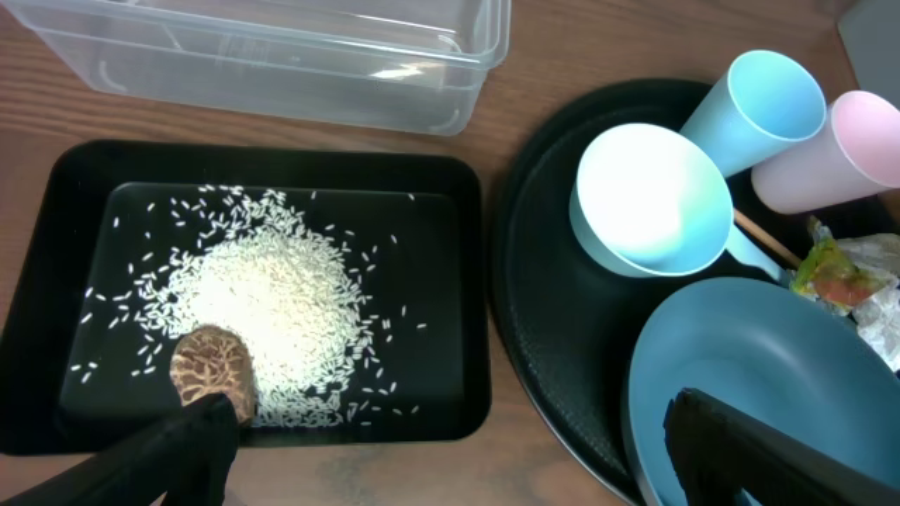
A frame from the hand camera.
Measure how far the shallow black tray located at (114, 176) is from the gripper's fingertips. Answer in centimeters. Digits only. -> 33.1
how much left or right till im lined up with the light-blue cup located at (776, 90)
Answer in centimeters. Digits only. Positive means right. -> +24.7
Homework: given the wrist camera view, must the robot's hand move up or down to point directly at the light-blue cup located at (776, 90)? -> up
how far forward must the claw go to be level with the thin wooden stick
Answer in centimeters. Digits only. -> 27.9
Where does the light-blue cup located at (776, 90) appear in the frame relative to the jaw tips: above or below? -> above
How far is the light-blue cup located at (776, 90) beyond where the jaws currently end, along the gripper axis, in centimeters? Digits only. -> 29.5
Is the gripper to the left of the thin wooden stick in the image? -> yes
